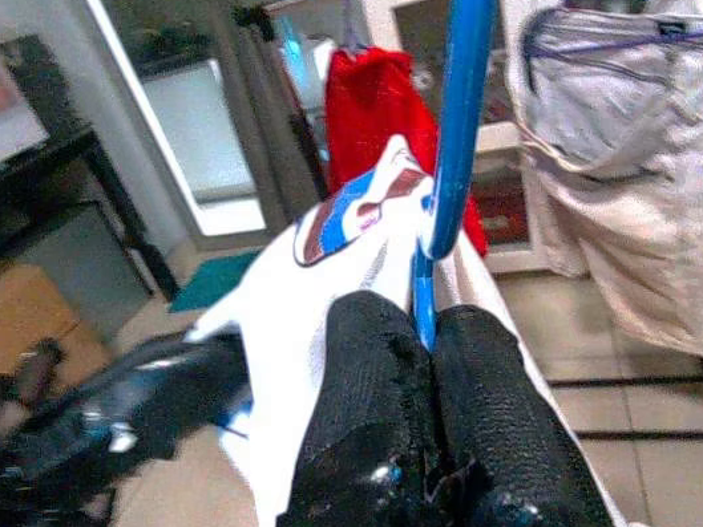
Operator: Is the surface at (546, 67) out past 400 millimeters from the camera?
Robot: Yep.
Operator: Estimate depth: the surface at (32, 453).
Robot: 201 millimeters.
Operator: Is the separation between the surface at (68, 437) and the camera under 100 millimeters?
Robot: Nope.
